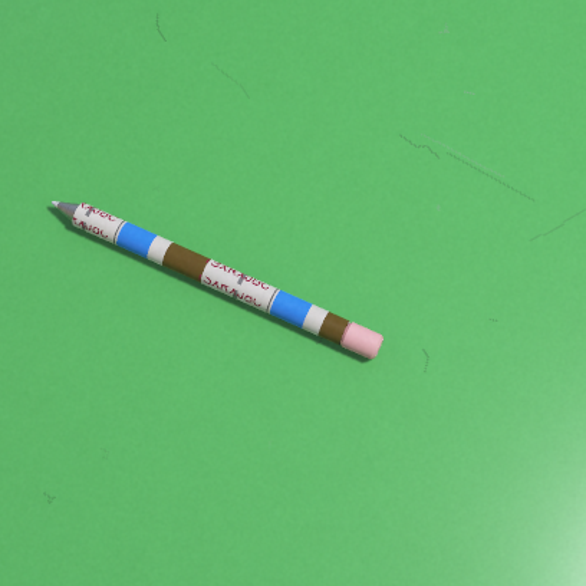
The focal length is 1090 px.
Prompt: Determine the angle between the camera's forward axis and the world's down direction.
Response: about 21 degrees

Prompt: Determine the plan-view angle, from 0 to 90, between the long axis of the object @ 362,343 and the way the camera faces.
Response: about 65 degrees

